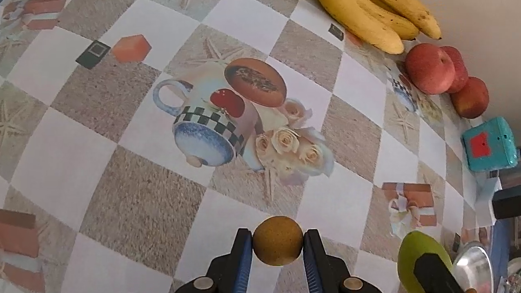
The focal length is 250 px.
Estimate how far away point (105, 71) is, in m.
0.141
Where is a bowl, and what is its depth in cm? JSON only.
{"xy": [470, 268], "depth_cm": 26.6}
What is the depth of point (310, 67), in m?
0.216
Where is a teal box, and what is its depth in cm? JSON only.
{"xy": [489, 144], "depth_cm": 28.9}
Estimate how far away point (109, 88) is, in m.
0.141
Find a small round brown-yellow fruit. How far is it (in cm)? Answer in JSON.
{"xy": [278, 238], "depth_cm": 11.1}
